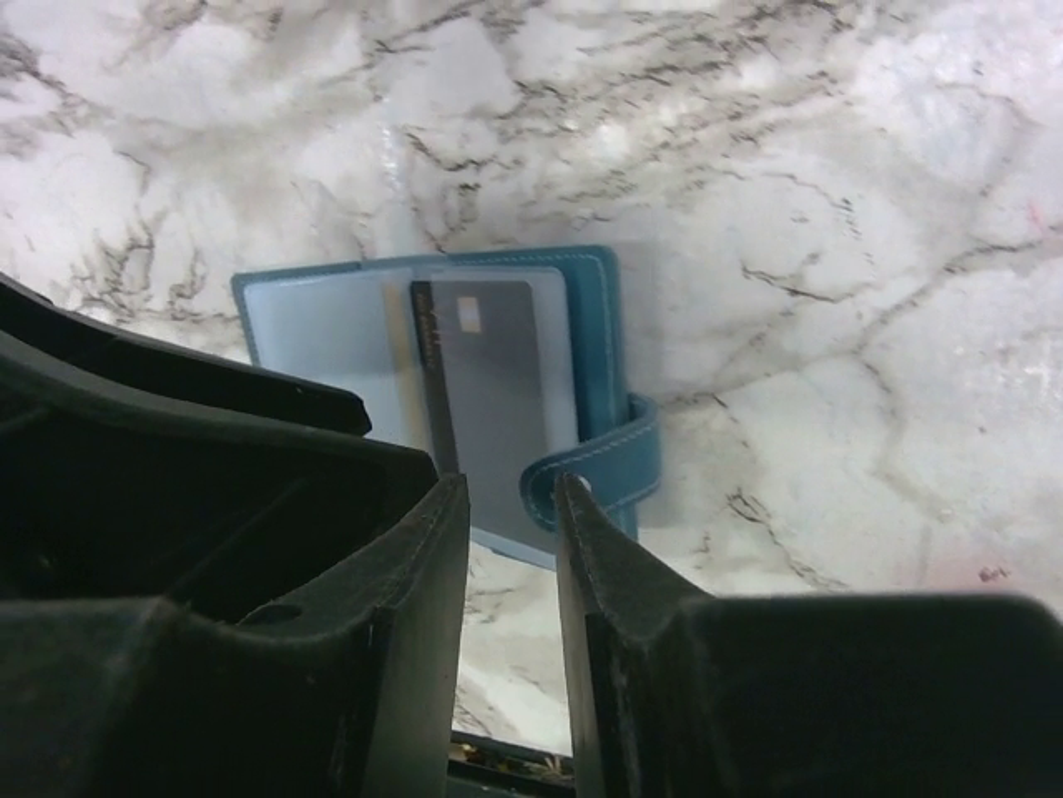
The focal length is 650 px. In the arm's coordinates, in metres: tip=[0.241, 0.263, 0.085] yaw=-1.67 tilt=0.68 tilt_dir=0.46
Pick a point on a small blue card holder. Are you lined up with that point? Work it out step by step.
Small blue card holder: at (618, 456)
Where the gripper would land if it went straight down: (576, 425)
Gap right in the image ≈ 0.016 m
Gap up in the image ≈ -0.001 m
Image right, in the arm's axes = (cos(yaw), sin(yaw)) = (cos(-1.67), sin(-1.67)) = (-0.099, -0.995)
Image up, in the arm's axes = (-sin(yaw), cos(yaw)) = (0.995, -0.099)
Move = gap right * image right + gap up * image up = 0.016 * (-0.099, -0.995) + (-0.001) * (0.995, -0.099) = (-0.003, -0.016) m
Goal = tip + move = (0.241, 0.263) + (-0.003, -0.016) = (0.238, 0.247) m
Distance to move = sqrt((-0.003)^2 + (-0.016)^2) = 0.016 m
Lined up (within 0.02 m)? 0.016 < 0.02, so yes
